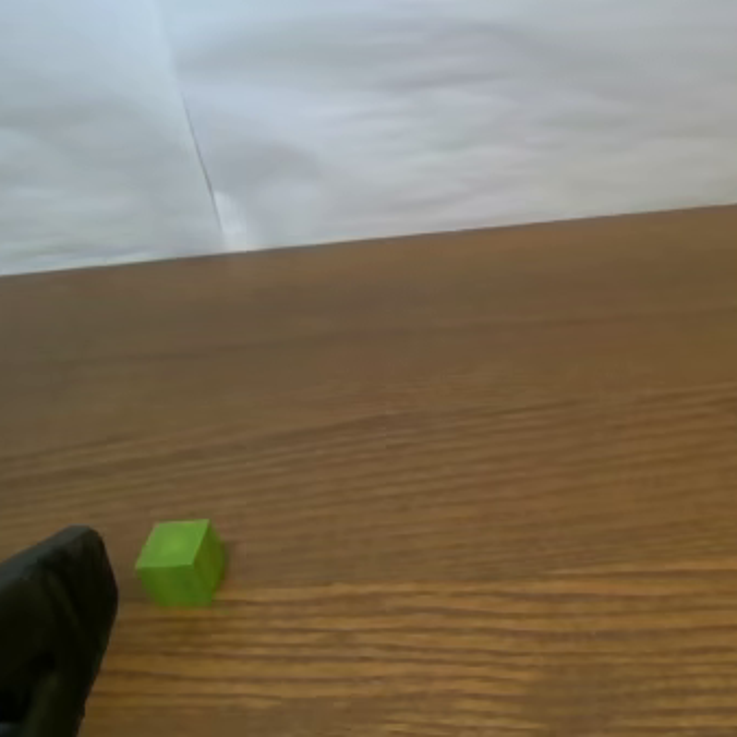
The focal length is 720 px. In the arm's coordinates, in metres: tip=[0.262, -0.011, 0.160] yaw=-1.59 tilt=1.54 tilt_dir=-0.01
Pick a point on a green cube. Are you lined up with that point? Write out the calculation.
Green cube: pixel (182, 561)
Going straight down, the gripper lands: below the image
Offset right in the image: about -0.140 m
Offset up in the image: about 0.151 m
Image right, in the arm's axes = (cos(yaw), sin(yaw)) = (cos(-1.59), sin(-1.59)) = (-0.019, -1.000)
Image up, in the arm's axes = (-sin(yaw), cos(yaw)) = (1.000, -0.019)
Move = offset right * image right + offset up * image up = -0.140 * (-0.019, -1.000) + 0.151 * (1.000, -0.019) = (0.154, 0.137) m
New position = tip + move = (0.262, -0.011) + (0.154, 0.137) = (0.416, 0.126) m
Length of the move = sqrt(0.154^2 + 0.137^2) = 0.206 m
Lined up (within 0.02 m)? 0.206 >= 0.02, so no
